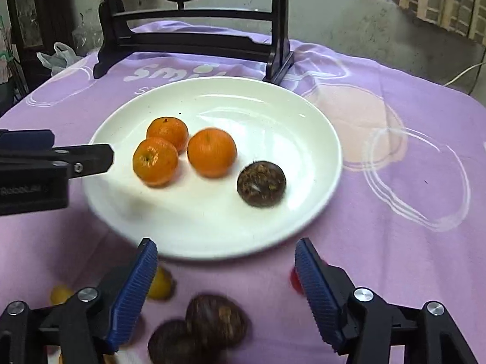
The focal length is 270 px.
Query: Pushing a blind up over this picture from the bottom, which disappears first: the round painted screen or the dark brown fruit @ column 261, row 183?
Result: The dark brown fruit
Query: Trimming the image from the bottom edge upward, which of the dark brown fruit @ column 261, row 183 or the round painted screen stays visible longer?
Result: The round painted screen
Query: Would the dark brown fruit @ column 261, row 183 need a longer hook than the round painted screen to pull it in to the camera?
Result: No
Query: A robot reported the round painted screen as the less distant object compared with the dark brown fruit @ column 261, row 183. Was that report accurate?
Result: No
